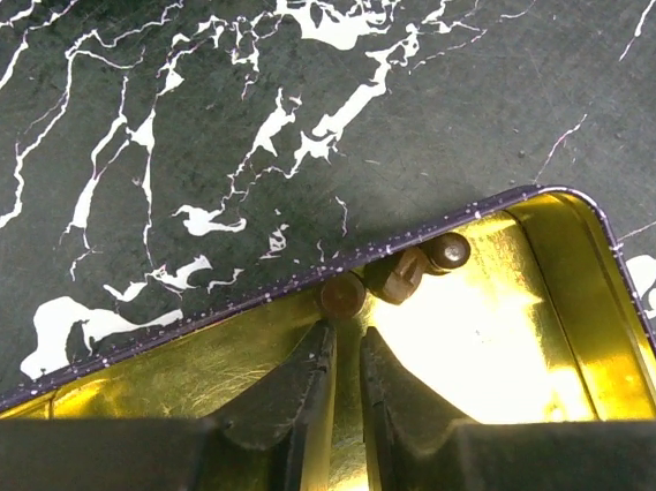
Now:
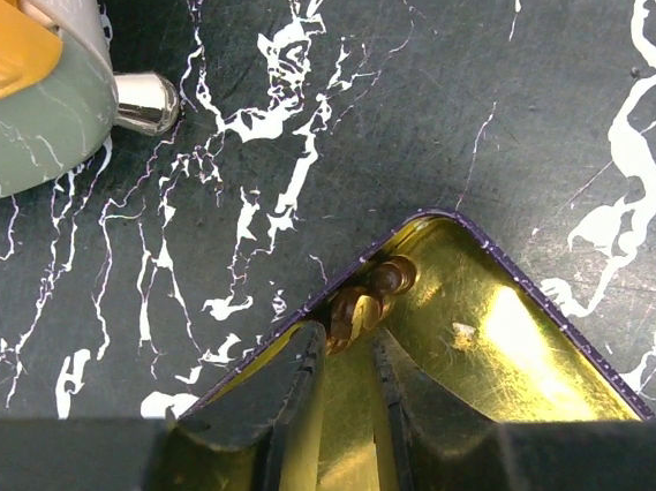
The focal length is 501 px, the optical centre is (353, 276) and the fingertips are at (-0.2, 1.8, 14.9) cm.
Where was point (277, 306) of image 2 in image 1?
[274, 241]
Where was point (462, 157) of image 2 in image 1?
[536, 156]
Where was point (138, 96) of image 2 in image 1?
out of view
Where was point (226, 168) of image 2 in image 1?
[269, 59]
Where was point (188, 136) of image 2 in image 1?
[234, 1]
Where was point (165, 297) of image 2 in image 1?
[127, 182]
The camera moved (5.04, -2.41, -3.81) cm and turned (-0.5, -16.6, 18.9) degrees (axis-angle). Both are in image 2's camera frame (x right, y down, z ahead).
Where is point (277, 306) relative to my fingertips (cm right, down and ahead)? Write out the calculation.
In image 1: (274, 241)
Lens distortion: small
With the camera's turn undone = (274, 241) rotated by (0.5, 16.6, -18.9) degrees = (410, 240)
Shift in x = 410 - 277 = 133 px
Pixels from centre = 410 - 353 = 57 px
Depth = (focal length * move right - pixels from centre * move ahead) / shift = (501 * 5.04 - 57 * (-3.81)) / 133 = (2525.04 - (-217.17)) / 133 = 2742.21 / 133 = 20.6 cm
Right of the camera = (x - centre x) * depth / focal length = (277 - 353) * 20.6 / 501 = -3.1 cm
Down from the camera = (y - centre y) * depth / focal length = (306 - 276) * 20.6 / 501 = 1.2 cm
Offset = (right, down, depth) - fingertips = (-3.1, 1.2, 20.6) - (-0.2, 1.8, 14.9) = (-2.9, -0.6, 5.7) cm
Between the fingers? no
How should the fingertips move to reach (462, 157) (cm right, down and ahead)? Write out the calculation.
In image 1: (536, 156)
Lens distortion: small
With the camera's turn undone = (536, 156) rotated by (0.5, 16.6, -18.9) degrees = (662, 45)
Shift in x = 662 - 462 = 200 px
Pixels from centre = 662 - 353 = 309 px
Depth = (focal length * move right - pixels from centre * move ahead) / shift = (501 * 5.04 - 309 * (-3.81)) / 200 = (2525.04 - (-1177.29)) / 200 = 3702.33 / 200 = 18.5 cm
Right of the camera = (x - centre x) * depth / focal length = (462 - 353) * 18.5 / 501 = 4.0 cm
Down from the camera = (y - centre y) * depth / focal length = (157 - 276) * 18.5 / 501 = -4.4 cm
Offset = (right, down, depth) - fingertips = (4.0, -4.4, 18.5) - (-0.2, 1.8, 14.9) = (4.2, -6.2, 3.6) cm
Between the fingers? no
